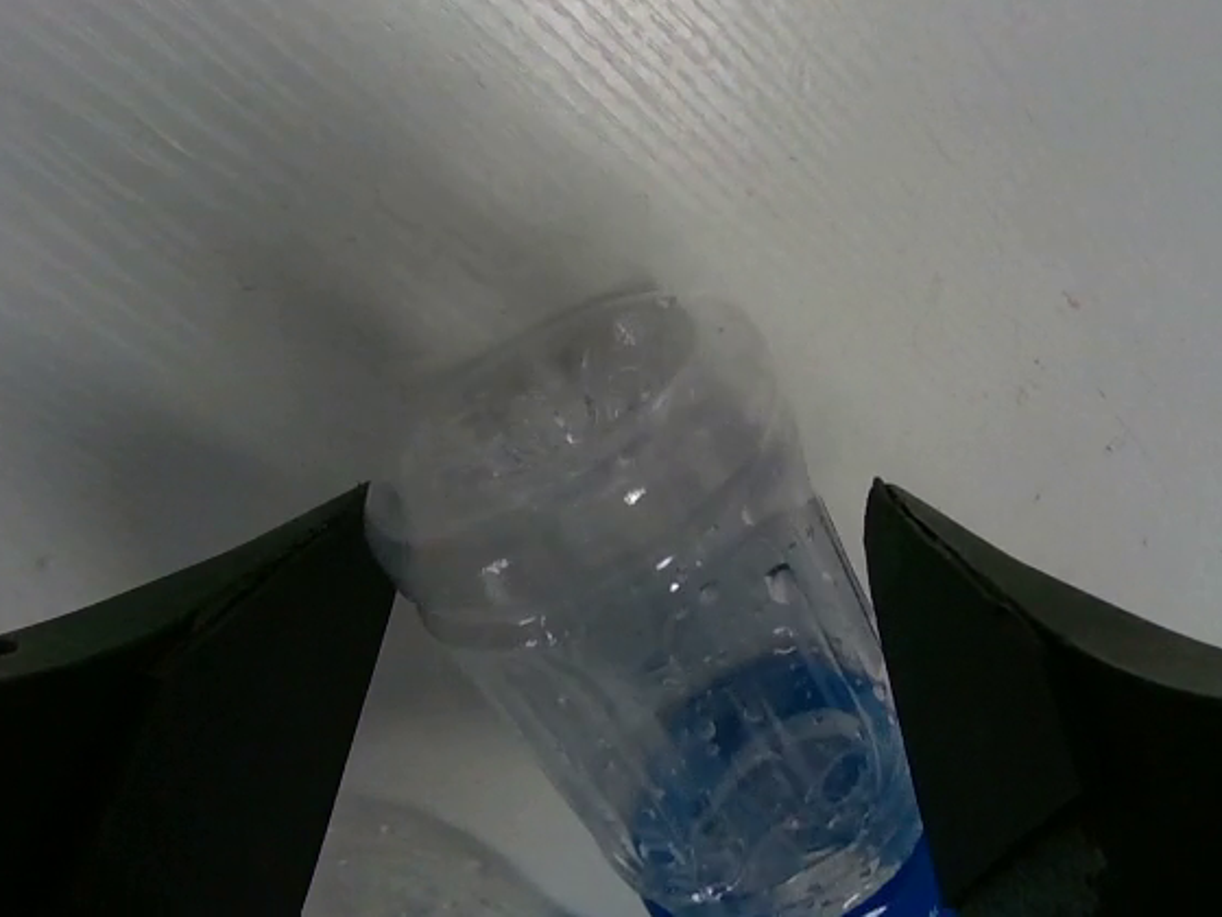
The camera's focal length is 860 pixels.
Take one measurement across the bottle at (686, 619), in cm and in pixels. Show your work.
True span ≈ 7.6 cm
Opposite edges: (490, 698), (845, 557)
Apparent span = √((845 − 490)² + (698 − 557)²) = 382 px
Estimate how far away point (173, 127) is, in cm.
12.6
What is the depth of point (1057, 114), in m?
0.160
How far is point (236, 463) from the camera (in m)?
0.147
